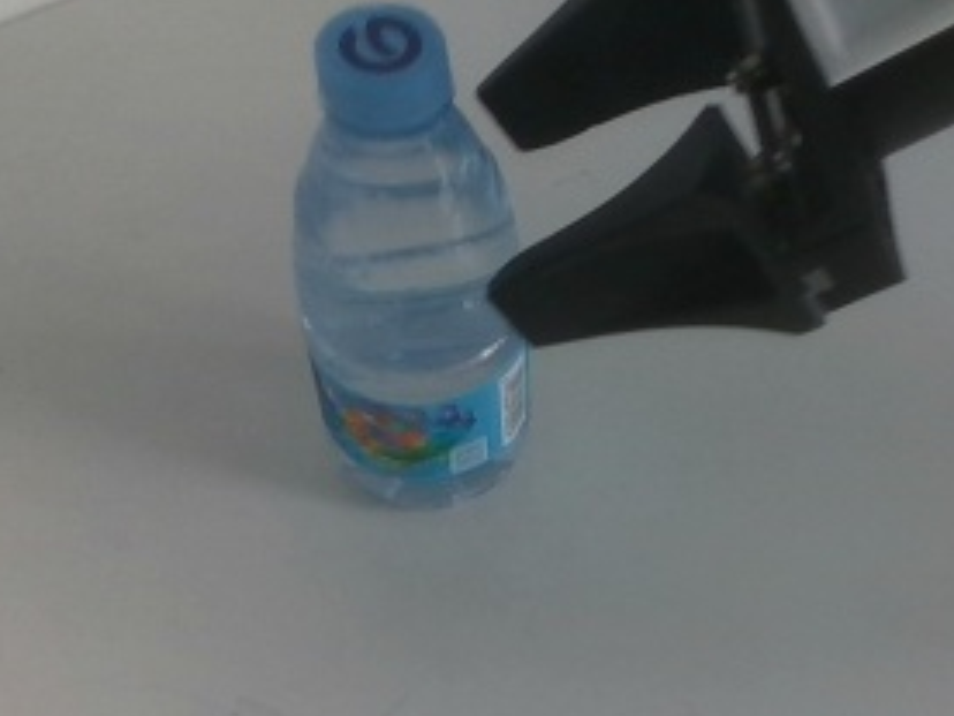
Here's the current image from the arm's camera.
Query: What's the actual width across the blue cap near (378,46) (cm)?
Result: 3.1 centimeters
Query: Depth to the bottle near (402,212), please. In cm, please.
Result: 40.0 centimeters
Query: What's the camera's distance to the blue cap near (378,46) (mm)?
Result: 376 millimeters
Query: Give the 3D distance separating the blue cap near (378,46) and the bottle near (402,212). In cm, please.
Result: 4.3 centimeters
